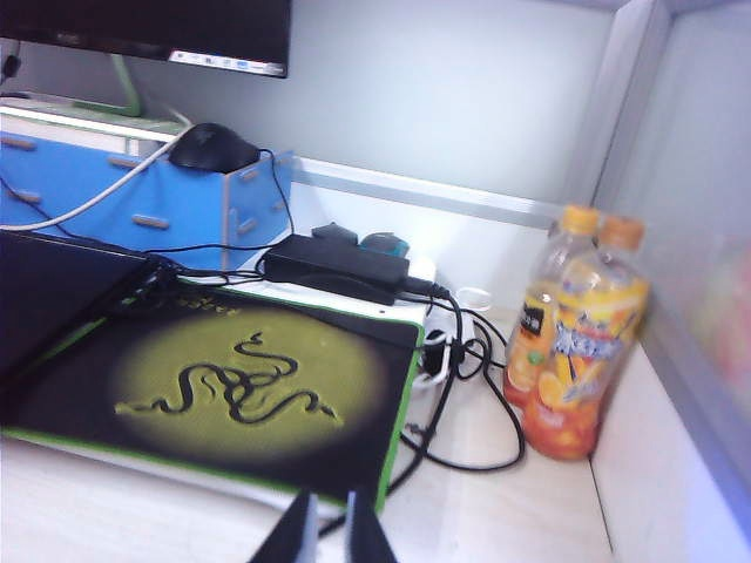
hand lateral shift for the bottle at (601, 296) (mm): right 177
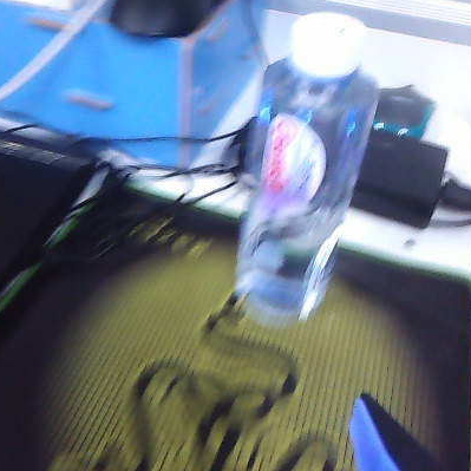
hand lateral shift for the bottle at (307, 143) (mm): right 56
